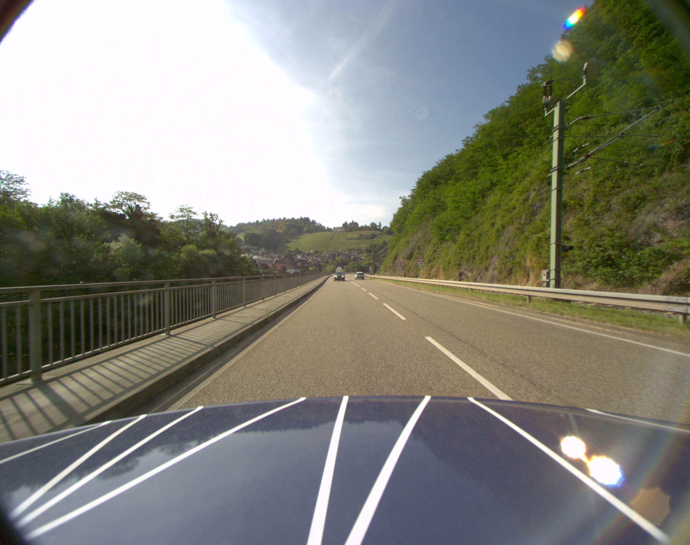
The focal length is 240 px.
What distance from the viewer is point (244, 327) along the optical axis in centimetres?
684

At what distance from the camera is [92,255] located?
86.2 ft

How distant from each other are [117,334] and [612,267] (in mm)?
21917

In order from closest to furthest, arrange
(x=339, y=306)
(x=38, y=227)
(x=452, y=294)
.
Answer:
1. (x=339, y=306)
2. (x=452, y=294)
3. (x=38, y=227)

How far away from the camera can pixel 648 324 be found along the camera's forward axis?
541cm

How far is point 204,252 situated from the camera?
5134 cm

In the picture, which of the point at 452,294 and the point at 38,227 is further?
the point at 38,227

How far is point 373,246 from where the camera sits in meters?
57.8

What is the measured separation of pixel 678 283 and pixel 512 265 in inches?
419

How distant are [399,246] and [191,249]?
4680 cm

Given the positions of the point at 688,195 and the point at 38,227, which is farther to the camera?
the point at 38,227

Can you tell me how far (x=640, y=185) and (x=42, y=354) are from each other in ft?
82.7

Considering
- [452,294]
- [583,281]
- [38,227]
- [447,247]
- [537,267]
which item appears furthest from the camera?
[447,247]

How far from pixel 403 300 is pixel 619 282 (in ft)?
40.5

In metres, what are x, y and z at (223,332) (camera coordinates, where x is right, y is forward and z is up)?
(-3.16, 6.22, -1.48)

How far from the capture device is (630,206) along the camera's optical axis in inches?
574

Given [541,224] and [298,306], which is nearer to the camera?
[298,306]

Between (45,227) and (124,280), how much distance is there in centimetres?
742

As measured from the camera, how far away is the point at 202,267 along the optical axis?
161ft

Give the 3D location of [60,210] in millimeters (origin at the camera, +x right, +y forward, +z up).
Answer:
(-28389, 24079, 6473)

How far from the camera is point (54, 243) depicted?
74.0ft

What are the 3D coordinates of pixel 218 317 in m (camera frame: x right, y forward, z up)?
(-3.97, 7.51, -1.31)

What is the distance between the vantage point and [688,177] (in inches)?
498
